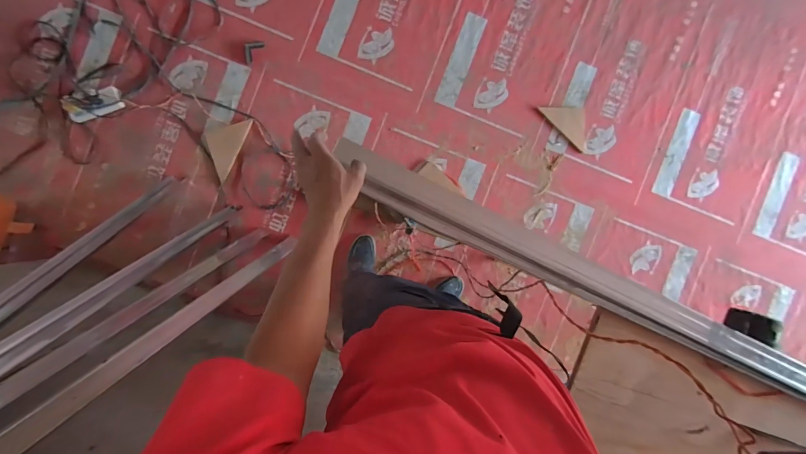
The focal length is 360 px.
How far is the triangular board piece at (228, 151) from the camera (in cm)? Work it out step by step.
Opposite edges: (250, 119), (220, 183)
Physical span ≈ 28.1 cm
Span in the image = √((250 - 220)² + (183 - 119)²) = 71 px
Distance from the camera = focal length · physical span / span in the image = 360 · 28.1 / 71 = 142.5 cm
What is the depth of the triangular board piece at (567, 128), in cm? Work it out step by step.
Opposite edges: (539, 106), (585, 152)
Physical span ≈ 27.9 cm
Span in the image = √((585 - 539)² + (152 - 106)²) = 65 px
Distance from the camera = focal length · physical span / span in the image = 360 · 27.9 / 65 = 154.5 cm
